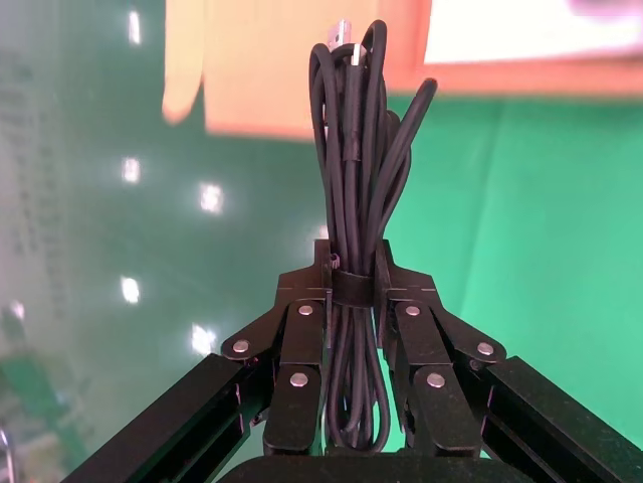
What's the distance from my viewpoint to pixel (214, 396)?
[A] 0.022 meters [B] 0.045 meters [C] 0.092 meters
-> [C]
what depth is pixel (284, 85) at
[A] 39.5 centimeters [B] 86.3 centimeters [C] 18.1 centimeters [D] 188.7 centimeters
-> [A]
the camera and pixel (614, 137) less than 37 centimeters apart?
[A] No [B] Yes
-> [B]
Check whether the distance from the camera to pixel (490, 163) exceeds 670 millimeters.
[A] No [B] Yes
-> [A]
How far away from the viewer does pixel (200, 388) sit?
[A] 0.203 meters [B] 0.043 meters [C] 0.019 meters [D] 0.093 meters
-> [D]
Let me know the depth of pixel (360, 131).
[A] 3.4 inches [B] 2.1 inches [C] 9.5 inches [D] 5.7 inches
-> [D]
